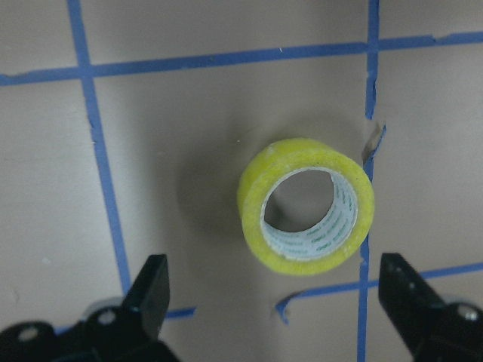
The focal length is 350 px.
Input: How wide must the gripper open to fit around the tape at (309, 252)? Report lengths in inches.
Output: Approx. 4.3in
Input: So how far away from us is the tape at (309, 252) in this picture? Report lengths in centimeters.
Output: Approx. 30.9cm
